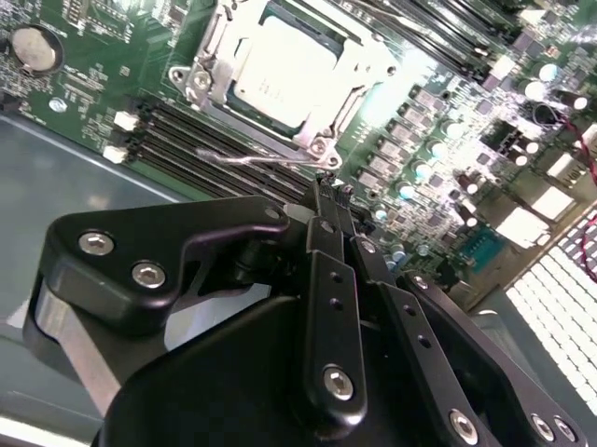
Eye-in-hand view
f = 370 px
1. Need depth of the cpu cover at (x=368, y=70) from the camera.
18.3 centimeters
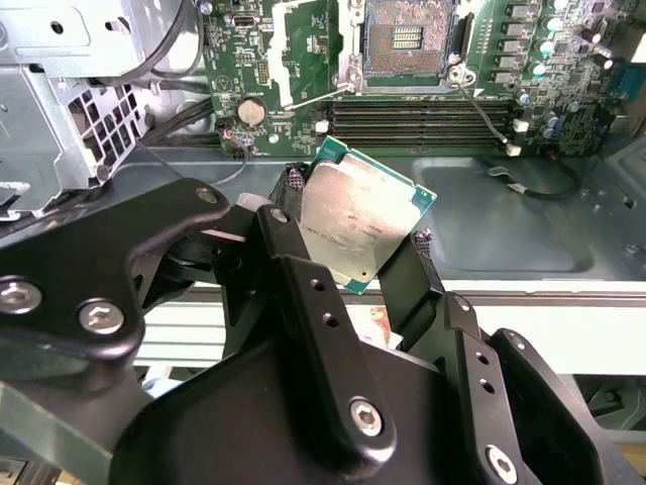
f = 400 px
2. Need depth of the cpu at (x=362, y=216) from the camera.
14.9 centimeters
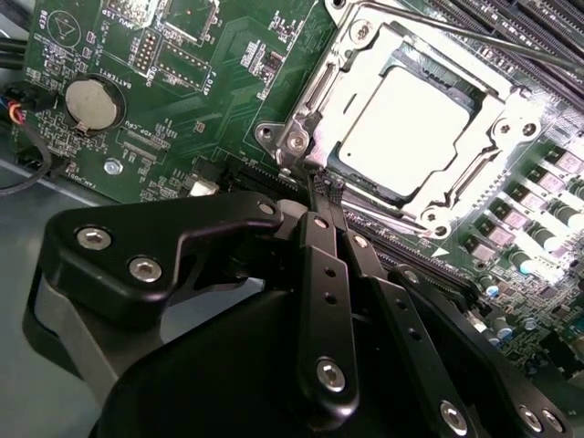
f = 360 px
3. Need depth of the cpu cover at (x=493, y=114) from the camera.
14.0 centimeters
